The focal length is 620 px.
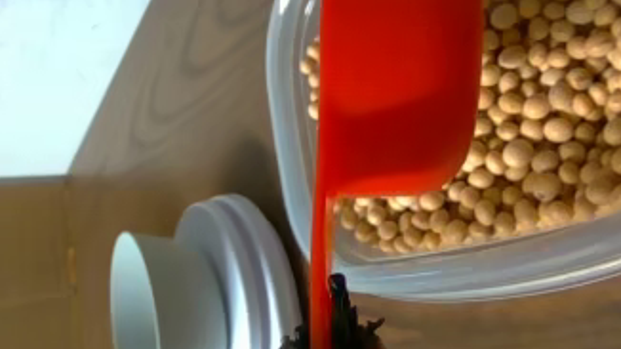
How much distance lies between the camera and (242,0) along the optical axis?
0.429m

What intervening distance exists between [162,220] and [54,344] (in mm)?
607

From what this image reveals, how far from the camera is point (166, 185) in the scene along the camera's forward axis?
0.604 meters

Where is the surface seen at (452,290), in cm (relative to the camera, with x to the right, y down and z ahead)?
(3.7, 3.0, 16.0)

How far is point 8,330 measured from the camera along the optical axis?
1062 millimetres

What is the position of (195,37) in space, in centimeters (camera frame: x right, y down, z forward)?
(-9.6, -11.4, 51.4)

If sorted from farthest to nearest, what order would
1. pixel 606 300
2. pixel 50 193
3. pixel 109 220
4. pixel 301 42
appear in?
1. pixel 50 193
2. pixel 109 220
3. pixel 301 42
4. pixel 606 300

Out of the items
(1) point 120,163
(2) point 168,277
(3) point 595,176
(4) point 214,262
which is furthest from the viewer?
(1) point 120,163

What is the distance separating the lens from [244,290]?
35.7cm

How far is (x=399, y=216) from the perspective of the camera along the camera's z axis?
202mm

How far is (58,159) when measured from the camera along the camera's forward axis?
1.064 meters

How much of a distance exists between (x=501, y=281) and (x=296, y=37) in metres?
0.121

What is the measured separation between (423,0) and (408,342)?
0.214m

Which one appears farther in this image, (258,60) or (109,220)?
(109,220)

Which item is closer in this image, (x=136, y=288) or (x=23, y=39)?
(x=136, y=288)

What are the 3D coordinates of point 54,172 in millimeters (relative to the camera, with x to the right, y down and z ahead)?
(-469, -4, 1133)

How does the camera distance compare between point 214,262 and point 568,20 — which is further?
point 214,262

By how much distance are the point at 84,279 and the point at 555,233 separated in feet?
3.285

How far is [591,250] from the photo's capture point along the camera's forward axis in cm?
12.4

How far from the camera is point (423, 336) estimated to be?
0.913 ft

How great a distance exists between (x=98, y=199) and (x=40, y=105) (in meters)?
0.154

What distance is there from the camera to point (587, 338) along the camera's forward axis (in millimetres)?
205

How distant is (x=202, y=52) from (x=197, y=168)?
0.320ft
